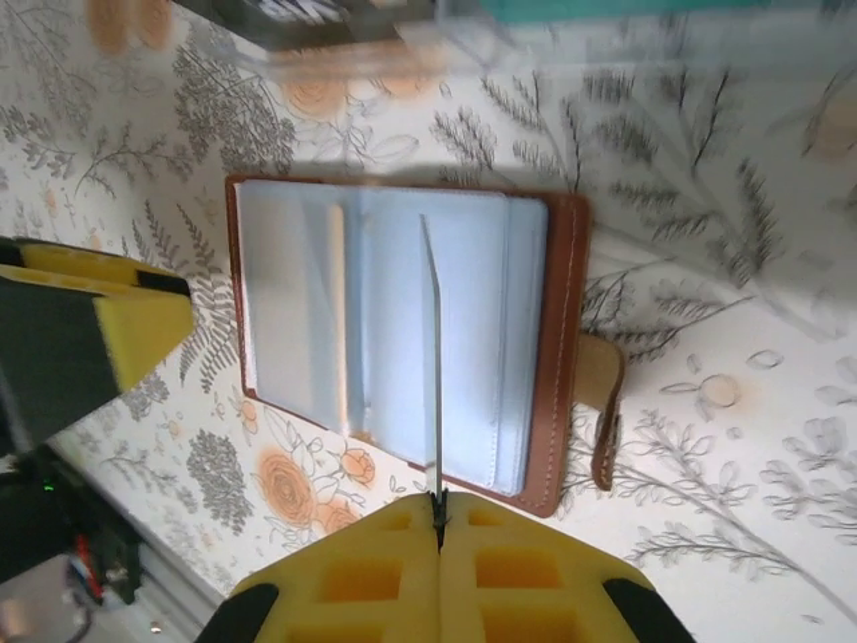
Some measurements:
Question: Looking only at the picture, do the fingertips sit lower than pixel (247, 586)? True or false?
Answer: False.

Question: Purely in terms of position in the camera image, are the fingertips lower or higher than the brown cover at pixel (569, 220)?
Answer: Lower.

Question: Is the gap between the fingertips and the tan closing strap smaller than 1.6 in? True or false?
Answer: False.

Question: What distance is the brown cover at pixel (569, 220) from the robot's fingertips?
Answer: About 3.5 in.

